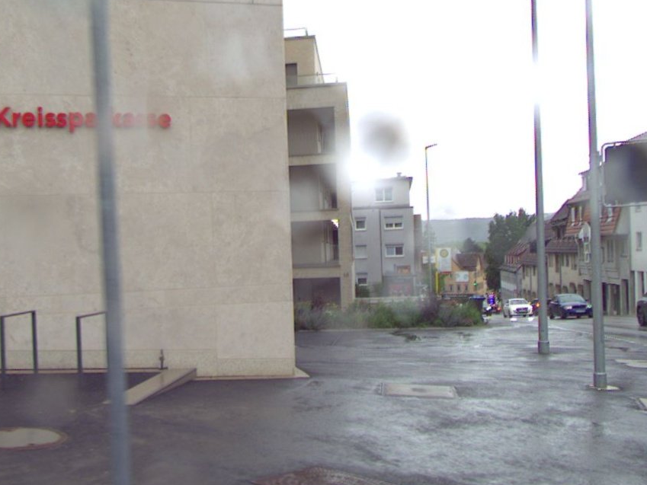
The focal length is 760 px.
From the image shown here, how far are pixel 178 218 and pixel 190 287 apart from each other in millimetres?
919

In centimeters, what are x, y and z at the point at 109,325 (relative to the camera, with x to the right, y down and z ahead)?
(-270, 100, 925)

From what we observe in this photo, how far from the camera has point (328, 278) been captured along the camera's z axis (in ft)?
141

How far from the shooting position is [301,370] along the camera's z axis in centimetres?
1103

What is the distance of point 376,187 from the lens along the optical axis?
79.2 m

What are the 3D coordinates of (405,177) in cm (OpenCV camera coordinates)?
(801, -637, 7887)

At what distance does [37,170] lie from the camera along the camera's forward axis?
9.38m

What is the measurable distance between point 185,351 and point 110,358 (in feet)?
3.87

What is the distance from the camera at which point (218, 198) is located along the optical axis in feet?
33.7

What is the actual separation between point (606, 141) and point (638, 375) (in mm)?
3412

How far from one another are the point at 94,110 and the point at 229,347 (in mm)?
3562

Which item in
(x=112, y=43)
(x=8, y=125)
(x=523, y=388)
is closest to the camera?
(x=112, y=43)

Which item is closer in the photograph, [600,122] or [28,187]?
[28,187]

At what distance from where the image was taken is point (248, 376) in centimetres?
1006

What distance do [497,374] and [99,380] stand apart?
19.4 feet

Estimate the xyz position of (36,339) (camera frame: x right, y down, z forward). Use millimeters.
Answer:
(-3700, 1197, 9321)

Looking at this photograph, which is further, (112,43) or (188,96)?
(188,96)

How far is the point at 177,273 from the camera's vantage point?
32.9 ft

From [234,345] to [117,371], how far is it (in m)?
1.70

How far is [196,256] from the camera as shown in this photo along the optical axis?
10131mm

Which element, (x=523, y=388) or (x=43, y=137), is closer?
(x=43, y=137)

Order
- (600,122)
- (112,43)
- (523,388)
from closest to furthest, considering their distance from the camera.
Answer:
(112,43), (523,388), (600,122)

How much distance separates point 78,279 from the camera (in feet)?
31.3
